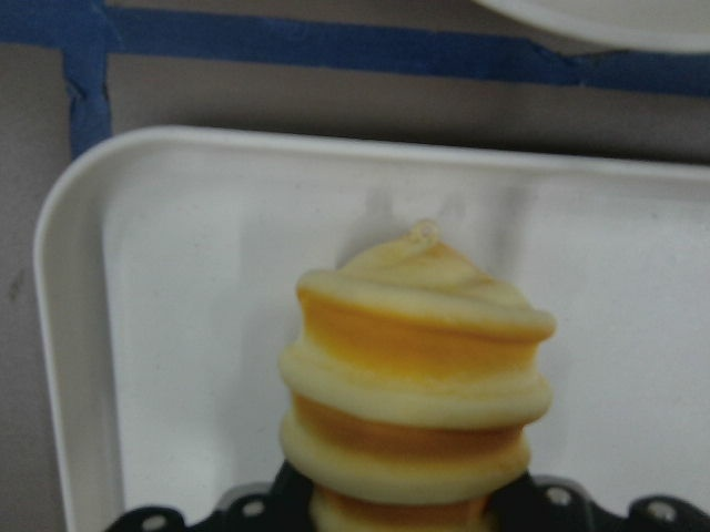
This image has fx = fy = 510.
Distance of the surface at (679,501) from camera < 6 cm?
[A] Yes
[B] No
B
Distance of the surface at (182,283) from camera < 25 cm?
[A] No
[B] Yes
B
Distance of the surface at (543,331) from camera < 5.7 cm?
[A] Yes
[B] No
B
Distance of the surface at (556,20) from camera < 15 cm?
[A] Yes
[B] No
A
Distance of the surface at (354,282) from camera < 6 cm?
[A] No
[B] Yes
A
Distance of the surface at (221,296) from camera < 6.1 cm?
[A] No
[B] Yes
A
